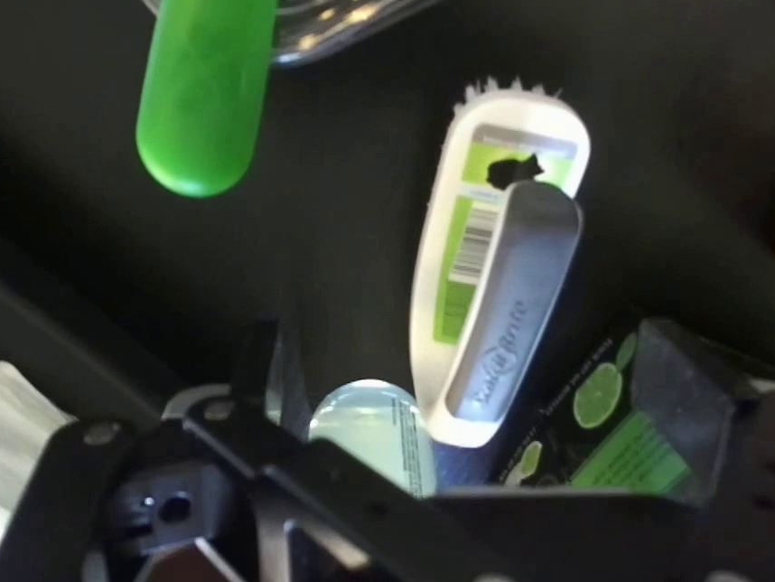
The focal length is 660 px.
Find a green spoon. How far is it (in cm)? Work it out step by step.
Position in the image: (202, 91)
Opposite edges: (149, 50), (266, 71)
Size in the image = √((266 - 149)² + (71 - 50)²) = 119 px
True size ≈ 2.1 cm
Depth = focal length × true size / size in the image = 660 × 2.1 / 119 = 11.6 cm
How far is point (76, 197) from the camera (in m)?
0.22
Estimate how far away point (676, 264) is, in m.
0.23
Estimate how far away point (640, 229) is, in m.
0.22
